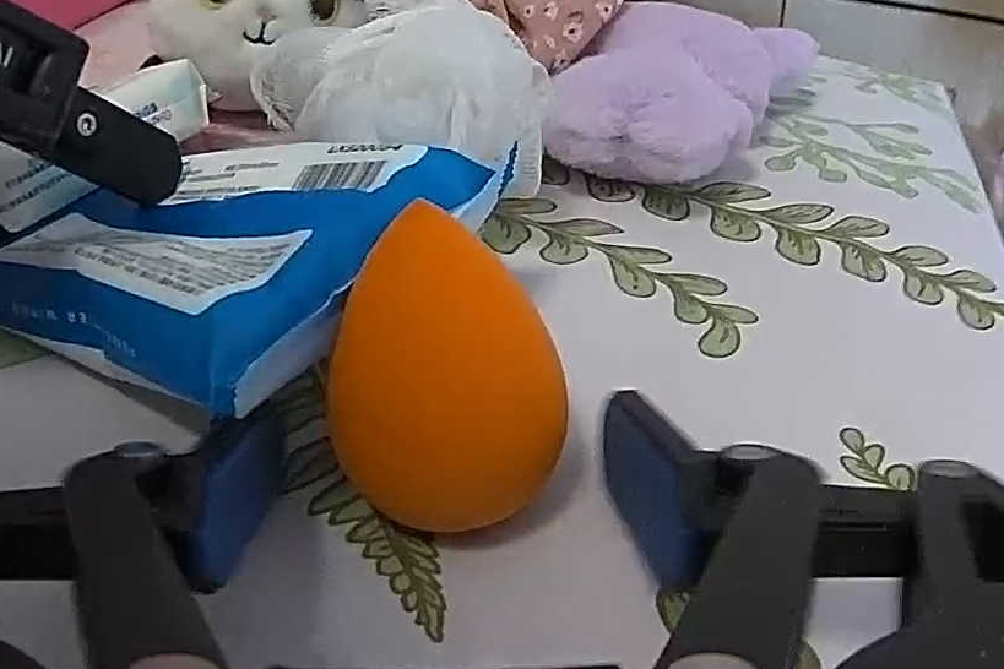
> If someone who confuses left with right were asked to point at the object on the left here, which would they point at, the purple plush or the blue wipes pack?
the purple plush
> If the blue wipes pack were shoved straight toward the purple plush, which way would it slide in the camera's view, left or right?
right
